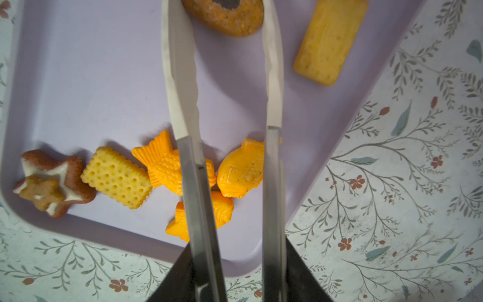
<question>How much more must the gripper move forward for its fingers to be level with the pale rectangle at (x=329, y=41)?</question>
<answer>It's 7.9 centimetres.</answer>
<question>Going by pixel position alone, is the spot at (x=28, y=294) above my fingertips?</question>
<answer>No.</answer>
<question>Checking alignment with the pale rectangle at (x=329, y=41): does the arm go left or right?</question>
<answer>My answer: right.</answer>
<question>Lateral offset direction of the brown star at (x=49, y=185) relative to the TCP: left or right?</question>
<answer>The brown star at (x=49, y=185)? left.</answer>
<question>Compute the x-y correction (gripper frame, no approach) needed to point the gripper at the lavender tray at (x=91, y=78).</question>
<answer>The gripper should go 10.5 centimetres left and 7.6 centimetres up.</answer>
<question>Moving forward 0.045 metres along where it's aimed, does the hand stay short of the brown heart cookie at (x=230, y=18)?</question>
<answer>yes</answer>
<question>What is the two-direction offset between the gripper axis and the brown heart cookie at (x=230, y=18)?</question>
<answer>It's 0.7 centimetres left and 10.9 centimetres up.</answer>
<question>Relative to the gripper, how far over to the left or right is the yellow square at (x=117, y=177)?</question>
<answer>That's 9.5 centimetres left.</answer>
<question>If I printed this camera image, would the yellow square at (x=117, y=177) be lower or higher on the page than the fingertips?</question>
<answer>In the camera image, the yellow square at (x=117, y=177) appears higher than the fingertips.</answer>
